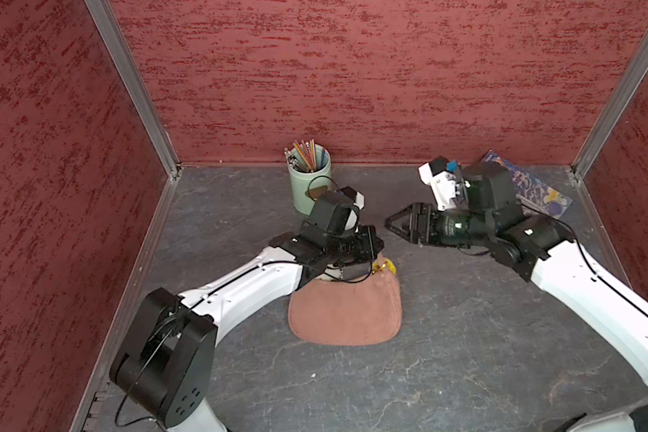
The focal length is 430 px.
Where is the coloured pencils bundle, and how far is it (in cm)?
(308, 155), 106.0 cm
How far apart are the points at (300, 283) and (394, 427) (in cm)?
37.5
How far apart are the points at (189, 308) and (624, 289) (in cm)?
49.6
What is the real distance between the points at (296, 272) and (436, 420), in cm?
43.9
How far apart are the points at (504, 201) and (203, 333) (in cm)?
41.5
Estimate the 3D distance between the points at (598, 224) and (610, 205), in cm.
6.1
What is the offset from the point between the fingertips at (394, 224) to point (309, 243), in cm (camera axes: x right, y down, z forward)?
-14.2, 2.5, -8.3
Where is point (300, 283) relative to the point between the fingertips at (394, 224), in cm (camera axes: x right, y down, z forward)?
-15.1, 8.2, -12.1
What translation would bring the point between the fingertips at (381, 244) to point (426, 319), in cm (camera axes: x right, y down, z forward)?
10.1, 17.2, 6.7
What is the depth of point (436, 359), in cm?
88.5
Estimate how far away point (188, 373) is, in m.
0.446
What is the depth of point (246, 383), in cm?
85.1
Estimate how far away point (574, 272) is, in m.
0.512
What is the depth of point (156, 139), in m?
1.182
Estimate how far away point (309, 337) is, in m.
0.893
